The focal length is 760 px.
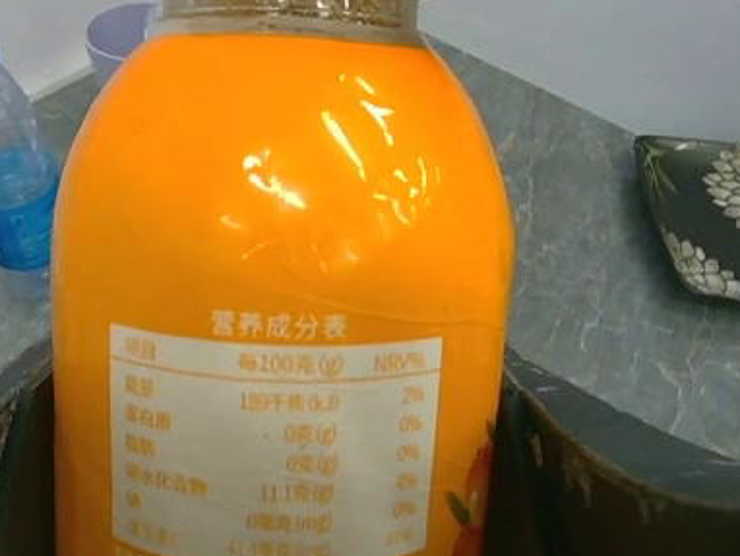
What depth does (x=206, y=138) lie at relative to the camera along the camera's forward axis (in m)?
0.08

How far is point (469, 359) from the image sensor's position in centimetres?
9.2

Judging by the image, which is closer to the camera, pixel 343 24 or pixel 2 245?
pixel 343 24

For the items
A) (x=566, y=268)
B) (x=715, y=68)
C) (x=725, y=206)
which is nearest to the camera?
(x=566, y=268)

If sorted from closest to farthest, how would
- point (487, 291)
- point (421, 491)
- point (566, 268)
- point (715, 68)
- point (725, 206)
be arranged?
1. point (421, 491)
2. point (487, 291)
3. point (566, 268)
4. point (725, 206)
5. point (715, 68)

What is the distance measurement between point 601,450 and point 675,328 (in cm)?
56.7

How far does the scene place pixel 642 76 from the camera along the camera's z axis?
30.62 inches

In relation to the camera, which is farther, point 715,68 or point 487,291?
point 715,68

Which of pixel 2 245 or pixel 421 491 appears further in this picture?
pixel 2 245

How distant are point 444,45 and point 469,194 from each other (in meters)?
0.79

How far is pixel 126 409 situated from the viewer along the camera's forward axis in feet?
0.27

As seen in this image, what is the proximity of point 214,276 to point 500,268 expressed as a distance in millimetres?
36

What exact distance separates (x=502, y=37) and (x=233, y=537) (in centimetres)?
83.2

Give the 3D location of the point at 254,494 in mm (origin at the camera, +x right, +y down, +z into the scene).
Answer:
(-12, 23, 82)

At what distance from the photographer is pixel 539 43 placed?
821 millimetres

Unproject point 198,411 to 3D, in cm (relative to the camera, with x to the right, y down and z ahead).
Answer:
(-1.8, 1.4, 8.1)

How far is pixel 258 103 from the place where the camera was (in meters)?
0.08

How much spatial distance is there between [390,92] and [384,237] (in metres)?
0.02

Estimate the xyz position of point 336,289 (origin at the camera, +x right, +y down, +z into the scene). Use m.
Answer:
(-0.004, 0.001, 0.080)

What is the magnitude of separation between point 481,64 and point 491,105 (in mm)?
72

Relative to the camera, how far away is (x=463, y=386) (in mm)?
91

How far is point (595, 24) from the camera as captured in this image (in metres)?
0.77

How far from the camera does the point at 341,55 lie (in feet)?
0.28
